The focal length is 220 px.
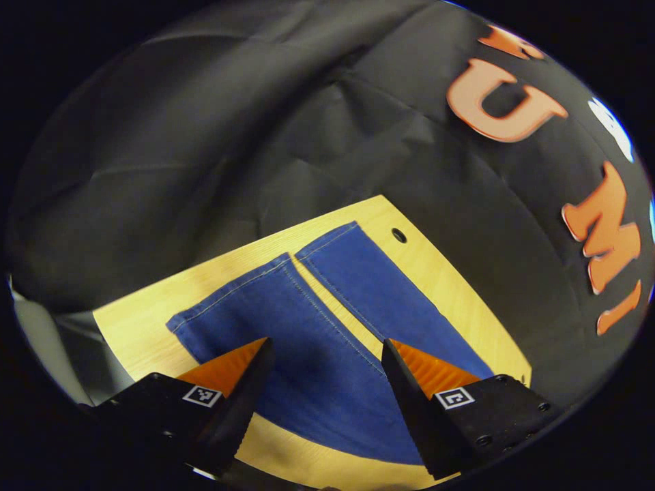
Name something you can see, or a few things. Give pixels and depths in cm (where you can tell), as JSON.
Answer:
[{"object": "jeans", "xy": [330, 320], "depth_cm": 27.4}, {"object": "cuffs", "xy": [275, 262], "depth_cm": 29.2}, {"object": "light wooden table", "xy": [139, 326]}]

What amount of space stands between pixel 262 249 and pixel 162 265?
690 mm

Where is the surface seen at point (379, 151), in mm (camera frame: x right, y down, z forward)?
(168, -356, 661)

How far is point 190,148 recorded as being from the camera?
0.405 metres

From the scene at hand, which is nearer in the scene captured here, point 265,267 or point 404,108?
point 265,267

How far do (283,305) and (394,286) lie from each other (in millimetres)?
223

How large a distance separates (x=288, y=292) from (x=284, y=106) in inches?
23.85

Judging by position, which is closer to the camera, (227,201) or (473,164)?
(473,164)

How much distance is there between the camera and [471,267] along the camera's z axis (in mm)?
655

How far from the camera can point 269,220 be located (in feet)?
2.794

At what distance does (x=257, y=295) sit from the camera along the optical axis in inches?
9.68

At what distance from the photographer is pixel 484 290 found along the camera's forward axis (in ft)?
2.123

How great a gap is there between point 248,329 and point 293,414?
0.388ft

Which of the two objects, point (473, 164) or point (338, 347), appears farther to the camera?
point (473, 164)

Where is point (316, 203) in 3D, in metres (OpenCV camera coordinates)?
(-0.041, -0.180, 0.821)

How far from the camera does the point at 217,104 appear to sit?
0.361 metres

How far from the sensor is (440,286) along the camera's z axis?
50.6 cm

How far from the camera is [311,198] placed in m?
0.808
